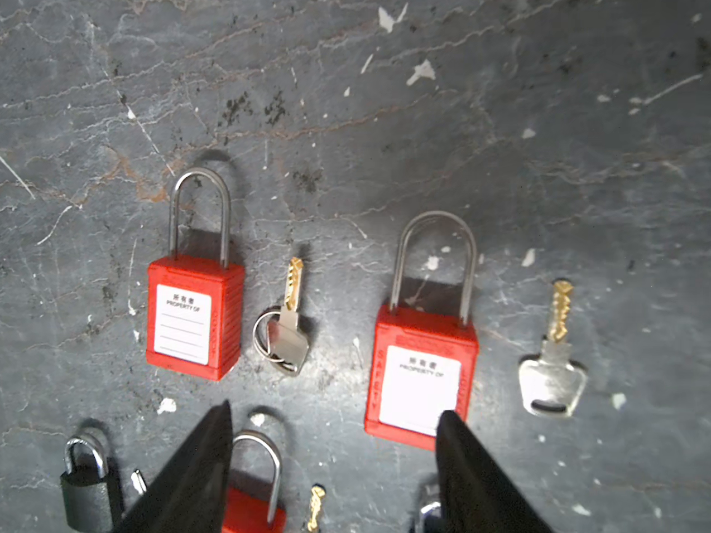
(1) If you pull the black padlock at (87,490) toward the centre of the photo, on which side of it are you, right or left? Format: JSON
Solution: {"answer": "right"}
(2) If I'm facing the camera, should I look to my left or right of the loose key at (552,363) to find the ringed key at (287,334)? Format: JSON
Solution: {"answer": "right"}
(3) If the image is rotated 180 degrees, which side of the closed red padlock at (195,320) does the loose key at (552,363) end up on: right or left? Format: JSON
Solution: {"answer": "left"}
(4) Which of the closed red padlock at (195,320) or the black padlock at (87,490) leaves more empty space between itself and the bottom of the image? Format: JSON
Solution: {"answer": "the closed red padlock"}
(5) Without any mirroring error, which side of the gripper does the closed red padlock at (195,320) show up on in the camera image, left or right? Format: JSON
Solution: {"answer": "left"}
